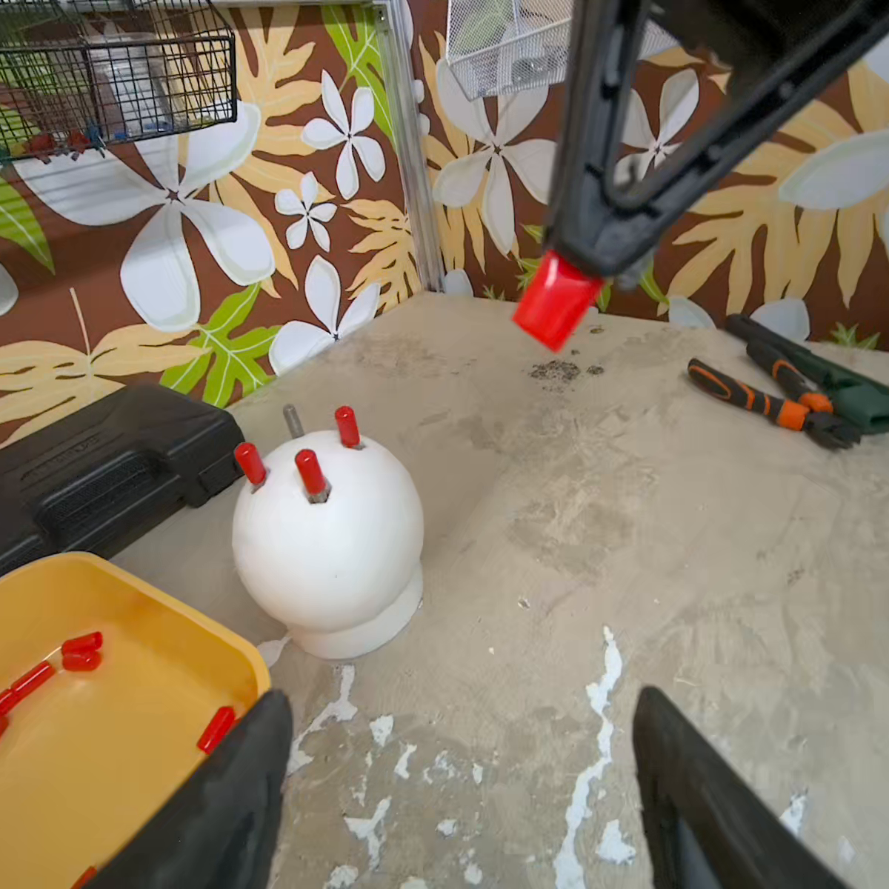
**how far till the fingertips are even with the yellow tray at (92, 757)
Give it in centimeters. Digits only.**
11.4

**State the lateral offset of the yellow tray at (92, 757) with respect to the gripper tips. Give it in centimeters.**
left: 21.4

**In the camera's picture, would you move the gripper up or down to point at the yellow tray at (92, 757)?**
down

